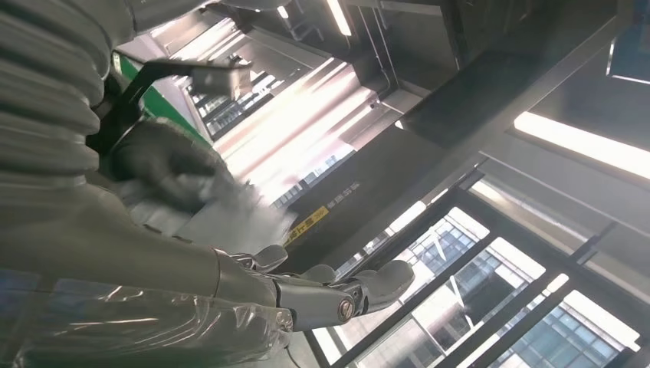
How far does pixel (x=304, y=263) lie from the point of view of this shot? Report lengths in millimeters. 480 mm.
